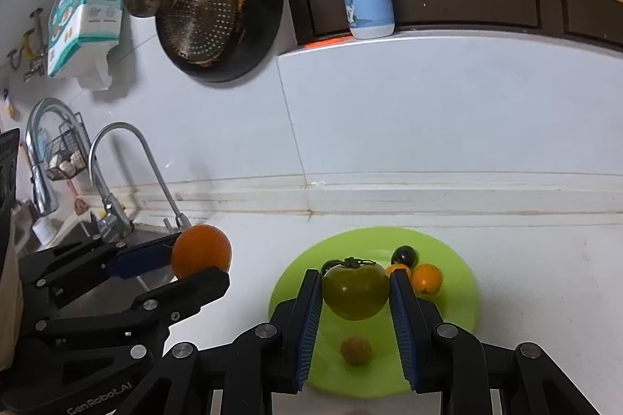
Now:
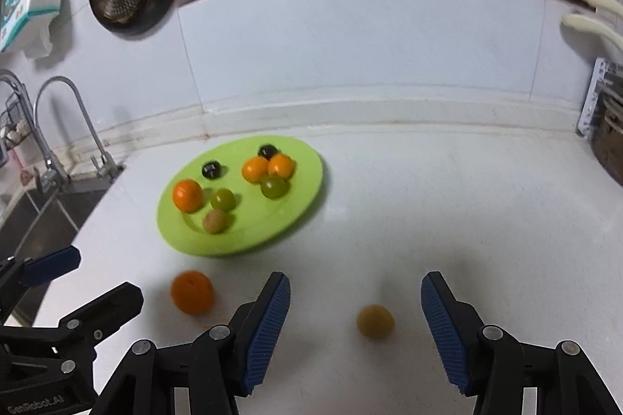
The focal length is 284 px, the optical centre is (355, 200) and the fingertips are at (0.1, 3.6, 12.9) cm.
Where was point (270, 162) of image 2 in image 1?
[413, 273]
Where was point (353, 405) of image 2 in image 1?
out of view
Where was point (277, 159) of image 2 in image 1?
[423, 271]
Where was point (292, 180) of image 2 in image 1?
[439, 292]
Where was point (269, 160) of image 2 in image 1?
[412, 270]
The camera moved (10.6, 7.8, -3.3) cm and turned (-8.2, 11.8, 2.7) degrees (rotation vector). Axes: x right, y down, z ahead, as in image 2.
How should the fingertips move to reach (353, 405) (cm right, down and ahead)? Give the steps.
In image 1: out of view, so can't triangulate
Estimated depth ≈ 16.1 cm
Right of the camera ≈ -0.1 cm
Down from the camera ≈ 14.3 cm
Offset = (right, down, depth) − fingertips = (-0.1, 14.3, 16.1) − (0.1, 3.6, 12.9) = (-0.2, 10.7, 3.2) cm
If I closed now, would that point be between the fingertips? no
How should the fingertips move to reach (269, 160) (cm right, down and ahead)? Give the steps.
In image 1: (412, 270)
Lens distortion: small
Corrected for the turn = (412, 270) rotated by (8.2, -11.8, -2.7) degrees = (354, 226)
Disparity in x = 354 − 269 = 85 px
Pixels from centre = 354 − 355 = -1 px
Depth = (focal length × move right − pixels from centre × move ahead) / disparity = (284 × 10.6 − (-1) × (-3.3)) / 85 = (3010.4 − 3.3) / 85 = 3007.1 / 85 = 35.4 cm
Right of the camera ≈ -11.2 cm
Down from the camera ≈ -5.2 cm
Offset = (right, down, depth) − fingertips = (-11.2, -5.2, 35.4) − (0.1, 3.6, 12.9) = (-11.3, -8.8, 22.5) cm
If I closed now, would that point be between the fingertips? no
